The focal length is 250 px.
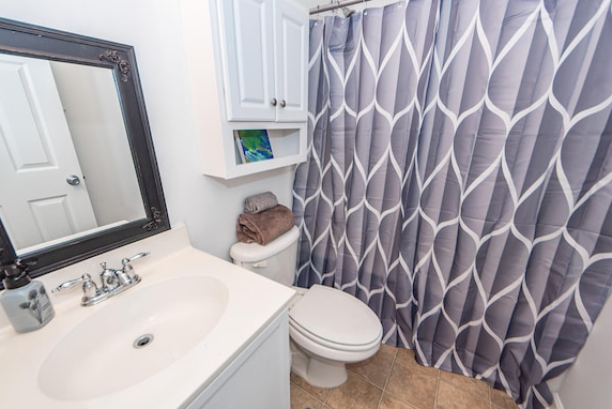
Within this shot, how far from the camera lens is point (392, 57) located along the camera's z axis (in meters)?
1.16

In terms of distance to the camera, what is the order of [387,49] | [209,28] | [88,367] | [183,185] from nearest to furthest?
[88,367], [209,28], [183,185], [387,49]

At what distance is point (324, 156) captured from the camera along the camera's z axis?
1441 mm

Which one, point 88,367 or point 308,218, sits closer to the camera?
point 88,367

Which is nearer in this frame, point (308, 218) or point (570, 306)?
point (570, 306)

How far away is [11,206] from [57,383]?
17.0 inches

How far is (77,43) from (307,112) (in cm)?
86

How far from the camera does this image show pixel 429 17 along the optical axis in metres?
1.06

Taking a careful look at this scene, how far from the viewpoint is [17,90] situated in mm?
593

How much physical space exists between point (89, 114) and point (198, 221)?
0.51m

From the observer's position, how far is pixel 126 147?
2.59 ft

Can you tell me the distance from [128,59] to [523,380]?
206 cm

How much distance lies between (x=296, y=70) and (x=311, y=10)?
419mm

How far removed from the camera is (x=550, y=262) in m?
1.04

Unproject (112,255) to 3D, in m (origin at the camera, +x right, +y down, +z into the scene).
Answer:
(-0.62, 0.16, 0.81)

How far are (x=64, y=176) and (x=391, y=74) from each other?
1.29m

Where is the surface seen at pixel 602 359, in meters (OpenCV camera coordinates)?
(1.11, 0.58, 0.95)

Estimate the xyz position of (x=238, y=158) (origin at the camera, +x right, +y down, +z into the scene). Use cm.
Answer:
(-29, -19, 106)

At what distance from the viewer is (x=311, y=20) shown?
128 centimetres

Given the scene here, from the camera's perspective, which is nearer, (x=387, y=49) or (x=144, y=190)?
(x=144, y=190)

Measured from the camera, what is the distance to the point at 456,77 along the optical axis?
3.50 feet

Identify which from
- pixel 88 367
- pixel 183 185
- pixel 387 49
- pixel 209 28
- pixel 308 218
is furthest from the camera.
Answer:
pixel 308 218

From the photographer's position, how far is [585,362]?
3.37ft
